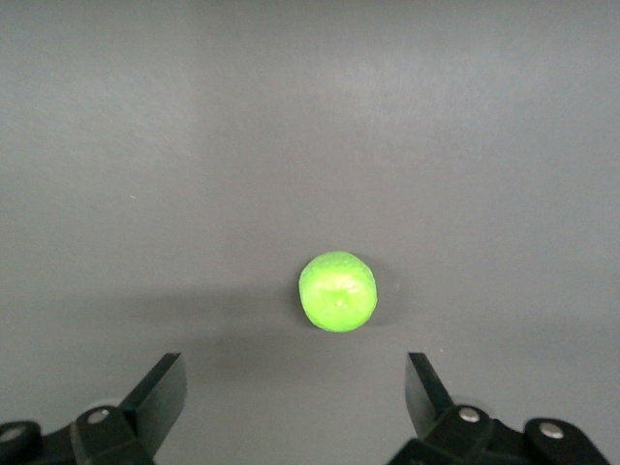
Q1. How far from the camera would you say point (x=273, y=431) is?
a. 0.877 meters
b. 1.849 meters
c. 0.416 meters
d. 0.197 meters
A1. c. 0.416 meters

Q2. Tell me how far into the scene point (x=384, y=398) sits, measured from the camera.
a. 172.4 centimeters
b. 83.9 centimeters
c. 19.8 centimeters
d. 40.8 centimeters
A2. d. 40.8 centimeters

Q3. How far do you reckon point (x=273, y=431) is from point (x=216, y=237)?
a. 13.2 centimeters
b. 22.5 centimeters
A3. b. 22.5 centimeters

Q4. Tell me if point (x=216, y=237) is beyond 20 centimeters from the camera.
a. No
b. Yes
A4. b. Yes

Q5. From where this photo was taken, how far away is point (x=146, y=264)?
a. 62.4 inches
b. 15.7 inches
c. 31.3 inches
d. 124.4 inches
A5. b. 15.7 inches

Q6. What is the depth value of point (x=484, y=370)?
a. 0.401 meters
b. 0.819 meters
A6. a. 0.401 meters

